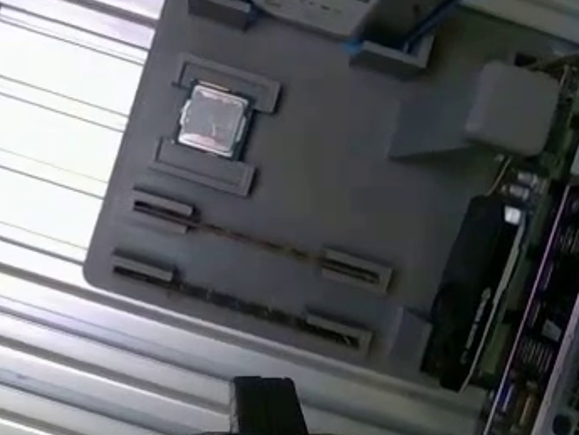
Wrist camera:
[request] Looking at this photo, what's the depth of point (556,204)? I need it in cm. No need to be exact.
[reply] roughly 39cm
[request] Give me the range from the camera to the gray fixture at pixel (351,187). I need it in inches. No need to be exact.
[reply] roughly 15in
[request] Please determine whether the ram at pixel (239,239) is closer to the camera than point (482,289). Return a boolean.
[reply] false
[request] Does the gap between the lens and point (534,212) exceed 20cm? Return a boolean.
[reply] true
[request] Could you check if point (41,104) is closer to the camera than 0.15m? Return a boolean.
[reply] false
